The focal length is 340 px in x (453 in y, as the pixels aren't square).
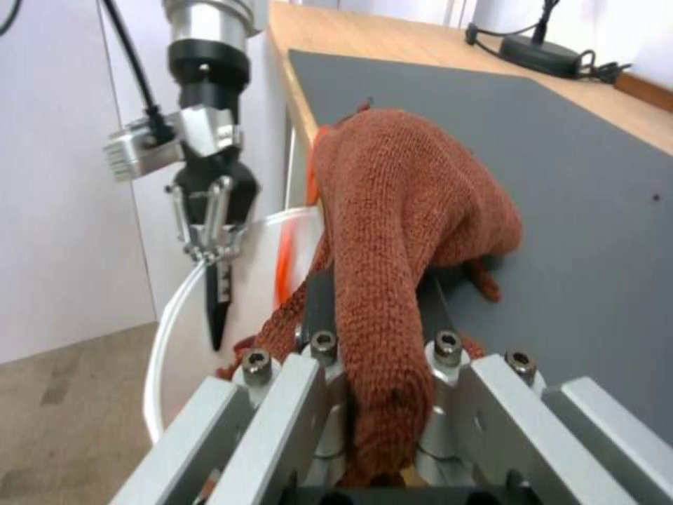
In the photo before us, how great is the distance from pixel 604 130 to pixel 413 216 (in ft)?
1.441

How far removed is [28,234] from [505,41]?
1.159 meters

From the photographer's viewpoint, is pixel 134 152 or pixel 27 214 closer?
pixel 134 152

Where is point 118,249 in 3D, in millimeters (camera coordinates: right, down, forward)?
(-611, -13, 941)

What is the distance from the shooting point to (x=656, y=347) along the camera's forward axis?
16.4cm

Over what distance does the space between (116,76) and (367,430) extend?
91.6cm

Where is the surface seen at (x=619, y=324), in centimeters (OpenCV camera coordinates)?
(14.3, 2.6, 17.1)

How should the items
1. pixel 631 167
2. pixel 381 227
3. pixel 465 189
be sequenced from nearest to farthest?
pixel 381 227 < pixel 465 189 < pixel 631 167

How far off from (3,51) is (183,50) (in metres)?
0.736

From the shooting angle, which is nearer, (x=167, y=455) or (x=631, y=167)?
(x=167, y=455)

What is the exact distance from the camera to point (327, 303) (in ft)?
0.347

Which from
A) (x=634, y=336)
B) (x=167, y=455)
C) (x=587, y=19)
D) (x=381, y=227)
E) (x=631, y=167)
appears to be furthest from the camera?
(x=587, y=19)

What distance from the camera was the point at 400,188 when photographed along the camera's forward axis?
0.376 feet

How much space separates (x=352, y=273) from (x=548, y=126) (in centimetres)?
39.2

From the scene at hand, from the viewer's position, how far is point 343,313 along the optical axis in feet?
0.303

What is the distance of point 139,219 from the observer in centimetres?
92.8

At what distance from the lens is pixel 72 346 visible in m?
1.027

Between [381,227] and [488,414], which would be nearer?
[488,414]

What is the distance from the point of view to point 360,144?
0.125 metres

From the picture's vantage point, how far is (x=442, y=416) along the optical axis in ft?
0.283

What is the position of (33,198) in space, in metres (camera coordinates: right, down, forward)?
(-0.746, -0.104, 0.824)

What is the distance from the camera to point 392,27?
694 mm

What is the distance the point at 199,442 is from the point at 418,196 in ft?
0.292
